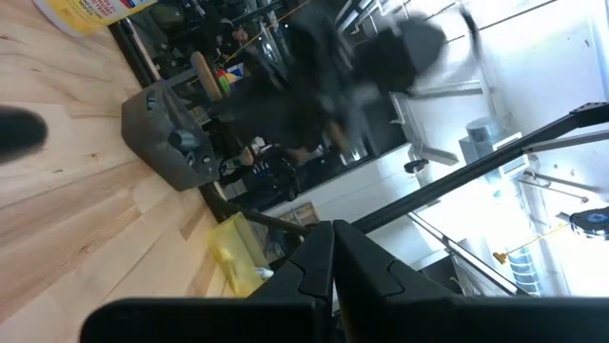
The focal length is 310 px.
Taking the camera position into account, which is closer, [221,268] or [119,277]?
[119,277]

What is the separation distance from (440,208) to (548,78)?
2.43 metres

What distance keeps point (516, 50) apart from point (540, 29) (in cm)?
29.9

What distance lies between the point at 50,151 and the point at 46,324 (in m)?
0.19

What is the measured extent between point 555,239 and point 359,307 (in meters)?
3.92

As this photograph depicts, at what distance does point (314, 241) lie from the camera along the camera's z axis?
0.09 meters

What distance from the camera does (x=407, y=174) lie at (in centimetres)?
528.6

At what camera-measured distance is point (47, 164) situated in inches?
12.84

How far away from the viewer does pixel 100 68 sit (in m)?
0.55

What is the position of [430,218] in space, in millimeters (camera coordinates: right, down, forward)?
(1874, 664, 4653)

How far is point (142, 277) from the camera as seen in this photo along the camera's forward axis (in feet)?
1.29

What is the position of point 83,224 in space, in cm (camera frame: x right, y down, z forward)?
(-24.6, 5.5, 33.6)

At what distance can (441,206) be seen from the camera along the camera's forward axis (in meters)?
4.54

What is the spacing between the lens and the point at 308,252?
78 mm

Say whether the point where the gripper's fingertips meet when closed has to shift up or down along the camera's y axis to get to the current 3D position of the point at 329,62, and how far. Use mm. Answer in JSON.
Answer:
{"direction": "up", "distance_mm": 128}

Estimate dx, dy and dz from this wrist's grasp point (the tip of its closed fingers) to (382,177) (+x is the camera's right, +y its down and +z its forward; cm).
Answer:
(127.7, 3.2, 516.7)

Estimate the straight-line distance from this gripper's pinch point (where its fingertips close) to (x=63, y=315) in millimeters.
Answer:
290

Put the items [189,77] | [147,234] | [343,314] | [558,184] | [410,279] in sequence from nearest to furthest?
[410,279], [343,314], [147,234], [189,77], [558,184]

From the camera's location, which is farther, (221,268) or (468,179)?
(468,179)

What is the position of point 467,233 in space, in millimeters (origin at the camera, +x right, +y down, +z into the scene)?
(2123, 780, 4045)

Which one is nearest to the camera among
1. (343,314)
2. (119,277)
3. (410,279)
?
(410,279)

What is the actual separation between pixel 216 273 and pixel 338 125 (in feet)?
1.56

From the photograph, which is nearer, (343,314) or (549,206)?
(343,314)

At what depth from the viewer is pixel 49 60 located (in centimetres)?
41.7

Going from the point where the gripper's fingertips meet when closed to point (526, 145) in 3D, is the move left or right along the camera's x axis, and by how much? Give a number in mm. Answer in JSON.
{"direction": "right", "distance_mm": 581}

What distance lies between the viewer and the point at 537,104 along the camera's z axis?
2.70 metres

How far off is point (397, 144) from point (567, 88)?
9.661 ft
